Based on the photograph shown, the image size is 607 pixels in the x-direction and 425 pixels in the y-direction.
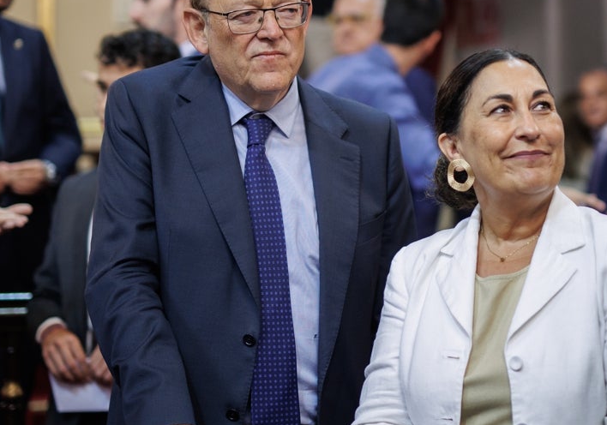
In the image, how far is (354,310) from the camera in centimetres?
234

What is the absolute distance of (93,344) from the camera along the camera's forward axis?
10.2ft

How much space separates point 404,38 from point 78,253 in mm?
1993

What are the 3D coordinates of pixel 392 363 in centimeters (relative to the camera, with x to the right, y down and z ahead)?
(16, 27, 218)

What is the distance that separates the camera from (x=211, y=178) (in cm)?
228

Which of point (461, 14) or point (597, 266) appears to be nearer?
point (597, 266)

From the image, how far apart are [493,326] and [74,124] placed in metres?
2.69

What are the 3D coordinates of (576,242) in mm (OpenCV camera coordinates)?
(466, 50, 2092)

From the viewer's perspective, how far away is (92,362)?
118 inches

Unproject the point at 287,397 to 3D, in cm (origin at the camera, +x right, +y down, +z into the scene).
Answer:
(-3, 34, 225)

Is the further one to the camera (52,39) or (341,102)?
(52,39)

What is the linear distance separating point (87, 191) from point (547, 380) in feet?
5.09

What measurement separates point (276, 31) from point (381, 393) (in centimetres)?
69

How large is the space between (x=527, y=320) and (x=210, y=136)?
690mm

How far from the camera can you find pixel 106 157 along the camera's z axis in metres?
2.32

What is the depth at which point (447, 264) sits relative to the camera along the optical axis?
2.21 metres

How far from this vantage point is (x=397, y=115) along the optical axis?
4227 mm

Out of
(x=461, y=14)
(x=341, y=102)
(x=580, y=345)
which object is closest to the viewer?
(x=580, y=345)

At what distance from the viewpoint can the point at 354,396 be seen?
7.66 ft

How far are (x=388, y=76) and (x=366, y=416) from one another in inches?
90.2

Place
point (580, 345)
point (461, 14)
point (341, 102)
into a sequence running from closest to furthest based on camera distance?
point (580, 345) → point (341, 102) → point (461, 14)

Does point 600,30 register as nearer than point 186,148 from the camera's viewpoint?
No

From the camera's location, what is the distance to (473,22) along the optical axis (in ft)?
28.9
